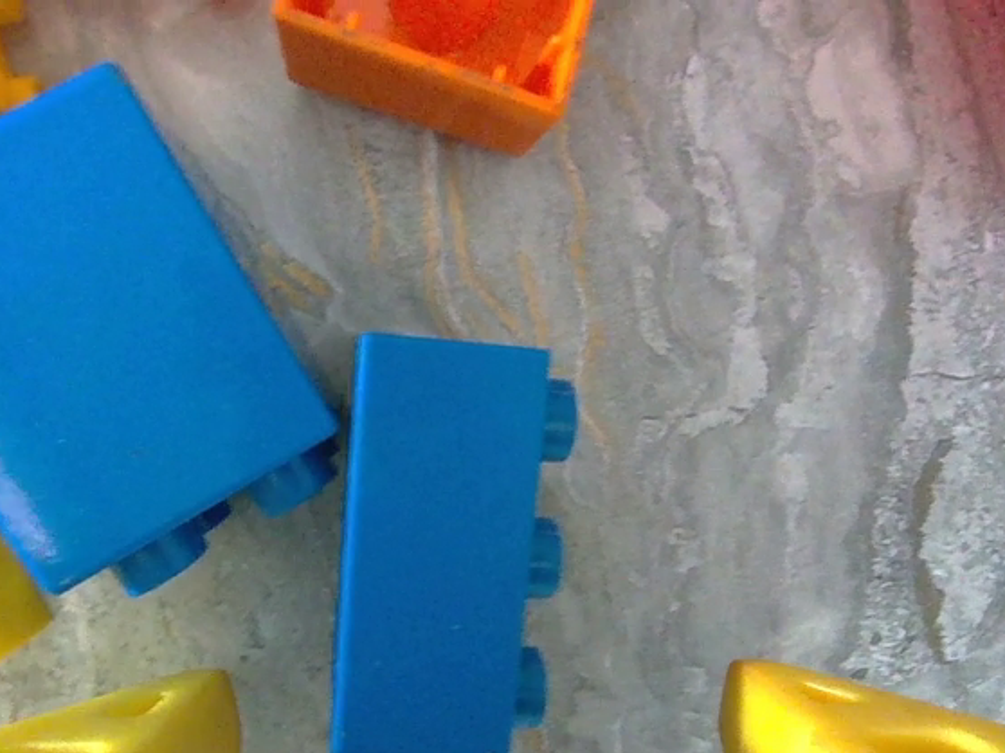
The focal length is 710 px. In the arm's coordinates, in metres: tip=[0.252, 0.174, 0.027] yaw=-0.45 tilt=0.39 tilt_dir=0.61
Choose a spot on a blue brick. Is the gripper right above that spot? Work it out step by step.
Blue brick: pixel (436, 561)
Spot straight below the gripper: (480, 699)
Gap right in the picture ≈ -0.008 m
Gap up in the picture ≈ 0.025 m
Picture right, in the arm's axes = (cos(yaw), sin(yaw)) = (cos(-0.45), sin(-0.45)) = (0.900, -0.435)
Picture up, in the arm's axes = (-sin(yaw), cos(yaw)) = (0.435, 0.900)
Move = gap right × picture right + gap up × picture up = -0.008 × (0.900, -0.435) + 0.025 × (0.435, 0.900) = (0.004, 0.026) m
Target = tip + move = (0.252, 0.174) + (0.004, 0.026) = (0.256, 0.200) m
Distance to move = √(0.004² + 0.026²) = 0.026 m
Lined up (within 0.02 m)? 0.026 ≥ 0.02, so no
